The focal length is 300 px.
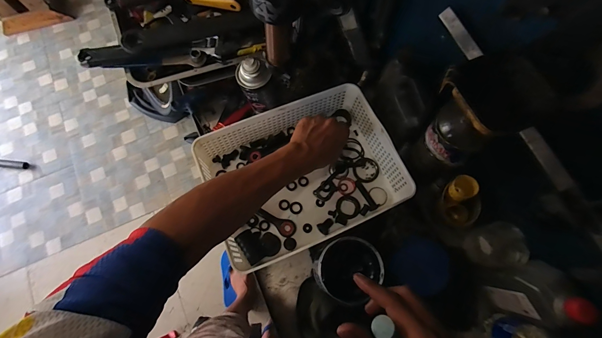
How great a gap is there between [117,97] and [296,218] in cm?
157.5

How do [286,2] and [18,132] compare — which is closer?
[286,2]

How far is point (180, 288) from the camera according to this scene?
4.380ft

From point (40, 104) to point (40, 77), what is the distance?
204 millimetres

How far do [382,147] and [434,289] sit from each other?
0.882 ft

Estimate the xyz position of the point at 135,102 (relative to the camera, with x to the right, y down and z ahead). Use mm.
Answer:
(-893, -361, 1627)

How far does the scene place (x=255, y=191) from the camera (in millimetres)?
412

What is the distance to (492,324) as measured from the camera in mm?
520

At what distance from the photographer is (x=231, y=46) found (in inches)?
24.03

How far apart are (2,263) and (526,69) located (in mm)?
2029

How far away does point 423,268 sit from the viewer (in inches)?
21.54

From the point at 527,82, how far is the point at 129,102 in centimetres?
177.2

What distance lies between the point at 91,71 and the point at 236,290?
1.416 metres

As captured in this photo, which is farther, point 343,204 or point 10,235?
point 10,235

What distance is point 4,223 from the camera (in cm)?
143.6

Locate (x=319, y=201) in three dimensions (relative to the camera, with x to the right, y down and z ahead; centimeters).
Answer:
(3.6, 6.2, 57.3)

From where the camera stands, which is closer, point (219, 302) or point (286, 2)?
point (286, 2)

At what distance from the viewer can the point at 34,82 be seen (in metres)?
1.692

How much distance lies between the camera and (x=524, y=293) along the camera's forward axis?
443 mm

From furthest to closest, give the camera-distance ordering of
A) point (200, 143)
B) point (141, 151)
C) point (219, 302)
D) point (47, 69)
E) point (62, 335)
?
1. point (47, 69)
2. point (141, 151)
3. point (219, 302)
4. point (200, 143)
5. point (62, 335)

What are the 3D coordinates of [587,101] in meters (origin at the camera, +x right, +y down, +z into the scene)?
(0.296, -0.070, 0.311)

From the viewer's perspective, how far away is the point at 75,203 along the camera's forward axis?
1.474m

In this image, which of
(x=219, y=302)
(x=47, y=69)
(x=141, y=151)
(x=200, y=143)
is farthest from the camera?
(x=47, y=69)
